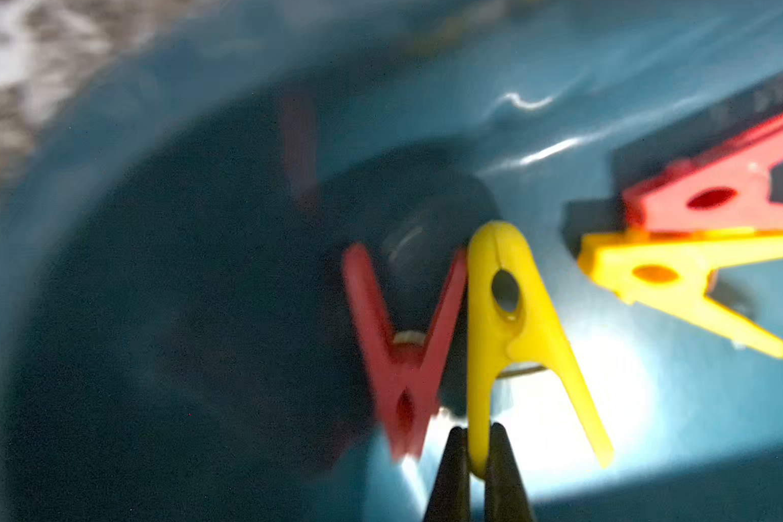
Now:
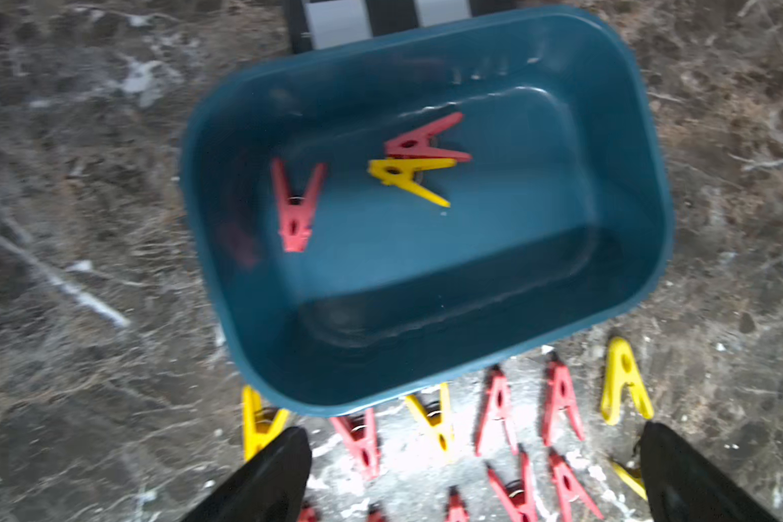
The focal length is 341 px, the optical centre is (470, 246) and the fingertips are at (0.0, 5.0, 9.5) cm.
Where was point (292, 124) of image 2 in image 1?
[402, 162]
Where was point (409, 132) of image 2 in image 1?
[712, 164]
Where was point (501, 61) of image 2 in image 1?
out of view
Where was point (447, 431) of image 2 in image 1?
out of view
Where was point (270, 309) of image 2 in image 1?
out of view
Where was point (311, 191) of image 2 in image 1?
[442, 323]
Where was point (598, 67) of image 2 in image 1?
out of view
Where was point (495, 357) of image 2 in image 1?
out of view
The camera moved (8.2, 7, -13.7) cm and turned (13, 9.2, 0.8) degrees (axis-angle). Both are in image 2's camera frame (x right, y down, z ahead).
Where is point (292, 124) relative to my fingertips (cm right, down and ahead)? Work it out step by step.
In image 1: (402, 162)
Lens distortion: small
Corrected for the turn = (402, 162) rotated by (-13, -9.2, -0.8) degrees = (345, 241)
Disparity in y = 241 - 124 = 117 px
Pixels from centre = 241 - 246 = -5 px
Depth = (focal length * move down - pixels from centre * move ahead) / disparity = (341 * 7 - (-5) * (-13.7)) / 117 = (2387 - 68.5) / 117 = 2318.5 / 117 = 19.8 cm
Right of the camera ~ -10.3 cm
Down from the camera ~ -6.6 cm
Offset = (right, down, depth) - fingertips = (-10.3, -6.6, 19.8) - (0.0, 5.0, 9.5) = (-10.3, -11.6, 10.3) cm
Would the fingertips close on that exact spot? no
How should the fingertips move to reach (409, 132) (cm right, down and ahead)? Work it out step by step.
In image 1: (712, 164)
Lens distortion: small
Corrected for the turn = (712, 164) rotated by (-13, -9.2, -0.8) degrees = (632, 244)
Disparity in x = 632 - 409 = 223 px
Pixels from centre = 632 - 470 = 162 px
Depth = (focal length * move right - pixels from centre * move ahead) / disparity = (341 * 8.2 - 162 * (-13.7)) / 223 = (2796.2 - (-2219.4)) / 223 = 5015.6 / 223 = 22.5 cm
Right of the camera ~ -4.0 cm
Down from the camera ~ -7.0 cm
Offset = (right, down, depth) - fingertips = (-4.0, -7.0, 22.5) - (0.0, 5.0, 9.5) = (-4.0, -12.0, 13.0) cm
Would the fingertips close on that exact spot? no
